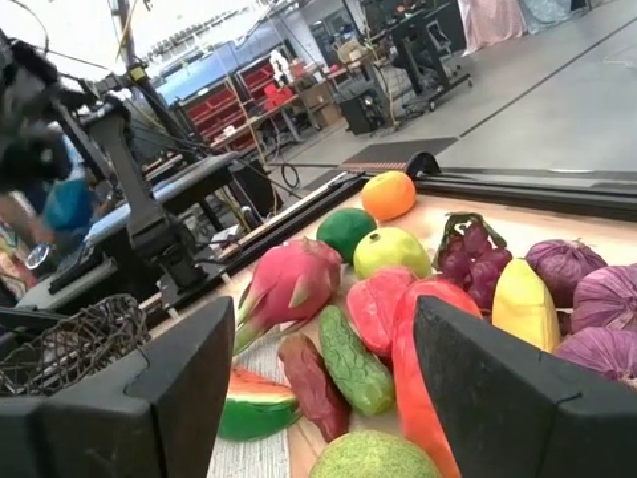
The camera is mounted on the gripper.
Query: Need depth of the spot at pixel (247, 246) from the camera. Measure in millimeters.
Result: 816 mm
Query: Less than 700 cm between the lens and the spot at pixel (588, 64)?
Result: Yes
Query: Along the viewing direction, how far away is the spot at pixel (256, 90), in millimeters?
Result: 4896 mm
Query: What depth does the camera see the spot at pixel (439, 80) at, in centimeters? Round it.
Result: 457 cm
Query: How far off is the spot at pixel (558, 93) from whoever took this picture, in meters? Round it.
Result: 3.33 m
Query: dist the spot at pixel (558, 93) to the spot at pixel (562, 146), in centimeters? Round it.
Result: 101 cm
